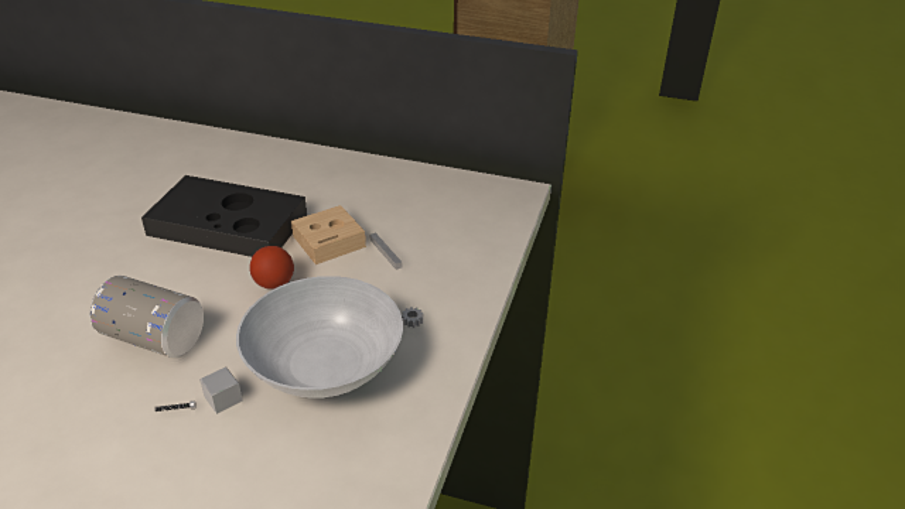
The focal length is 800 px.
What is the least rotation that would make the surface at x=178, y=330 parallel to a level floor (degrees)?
90°
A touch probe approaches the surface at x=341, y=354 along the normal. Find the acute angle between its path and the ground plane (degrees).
90°
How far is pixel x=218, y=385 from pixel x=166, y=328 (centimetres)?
9.5 cm
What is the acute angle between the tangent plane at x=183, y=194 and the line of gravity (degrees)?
90°
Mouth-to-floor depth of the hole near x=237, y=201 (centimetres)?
1.6 cm
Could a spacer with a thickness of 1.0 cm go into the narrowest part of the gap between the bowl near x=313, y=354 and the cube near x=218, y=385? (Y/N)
Y
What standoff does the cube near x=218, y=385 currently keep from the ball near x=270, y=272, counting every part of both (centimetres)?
15.3 cm
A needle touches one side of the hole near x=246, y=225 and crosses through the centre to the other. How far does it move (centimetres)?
3.7 cm
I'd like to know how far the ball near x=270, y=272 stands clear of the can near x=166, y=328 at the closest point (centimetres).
8.4 cm
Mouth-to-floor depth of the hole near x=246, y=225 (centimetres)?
1.2 cm
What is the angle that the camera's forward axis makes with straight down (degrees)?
52°
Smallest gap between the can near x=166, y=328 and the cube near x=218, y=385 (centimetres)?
6.3 cm
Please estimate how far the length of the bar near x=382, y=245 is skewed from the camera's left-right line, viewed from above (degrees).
59°
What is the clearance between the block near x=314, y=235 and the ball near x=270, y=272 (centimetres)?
3.6 cm
